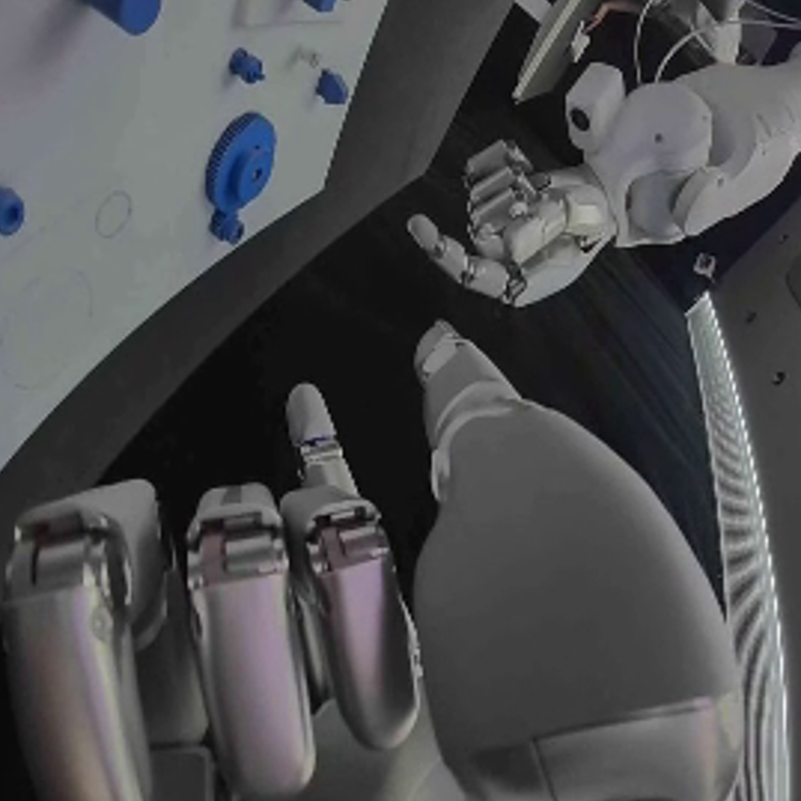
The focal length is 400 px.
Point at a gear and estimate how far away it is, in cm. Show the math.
Location: (239, 171)
Edges: (217, 237), (257, 115)
Apparent span = √((257 - 217)² + (237 - 115)²) = 128 px
Real span ≈ 7.6 cm
Distance = focal length × real span / apparent span = 400 × 7.6 / 128 = 23.8 cm
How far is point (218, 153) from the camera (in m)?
0.21
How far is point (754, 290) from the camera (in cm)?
223.1
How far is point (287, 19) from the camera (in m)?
0.18
